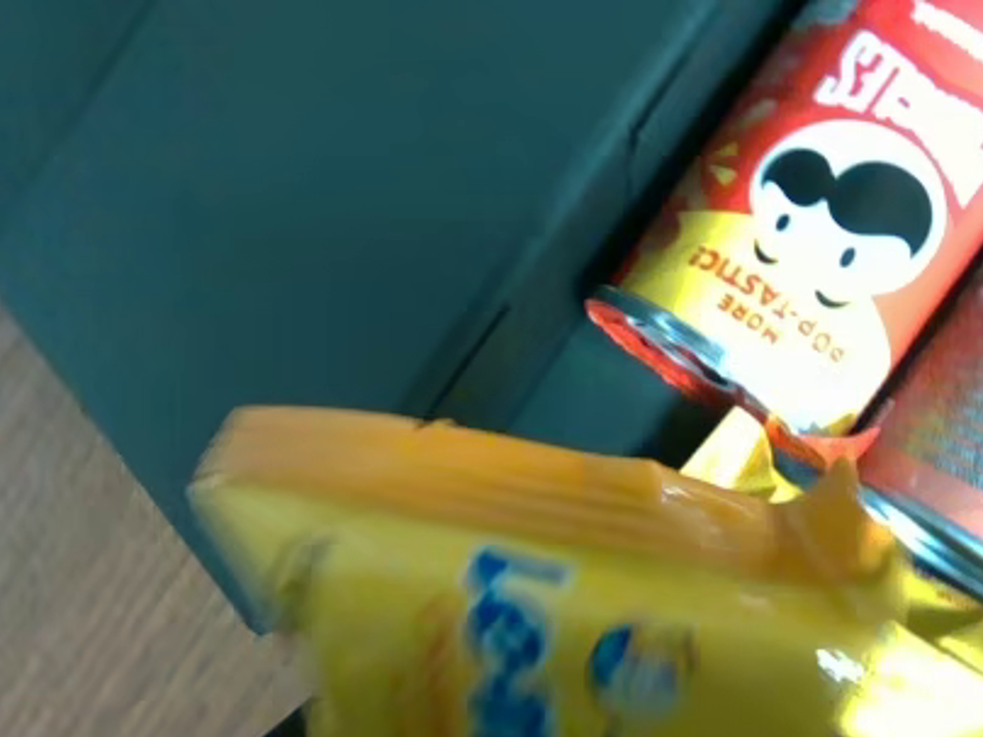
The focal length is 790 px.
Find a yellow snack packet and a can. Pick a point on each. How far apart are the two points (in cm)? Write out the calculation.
Yellow snack packet: at (585, 623), depth ≈ 6.2 cm
Can: at (911, 105), depth ≈ 15.9 cm
Gap in the image plane ≈ 10.8 cm
Depth gap = 15.9 - 6.2 = 9.7 cm
Distance = √(gap in the image plane² + depth gap²) = √(10.8² + 9.7²) = 14.5 cm
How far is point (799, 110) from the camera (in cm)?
16.4
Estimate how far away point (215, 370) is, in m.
0.182
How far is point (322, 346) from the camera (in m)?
0.169
